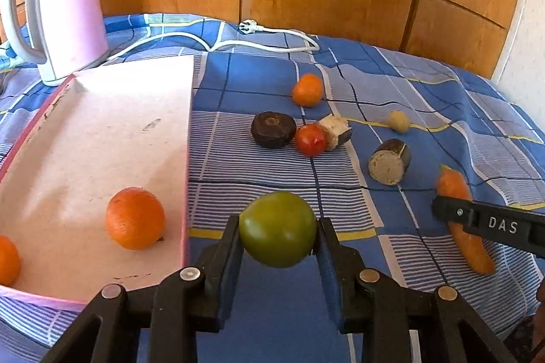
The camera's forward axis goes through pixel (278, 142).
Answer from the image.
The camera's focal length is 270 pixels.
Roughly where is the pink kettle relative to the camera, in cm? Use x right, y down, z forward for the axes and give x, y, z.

[-31.8, -17.4, 28.0]

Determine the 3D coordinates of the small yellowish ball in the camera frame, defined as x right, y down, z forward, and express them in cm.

[14.0, -3.8, 28.2]

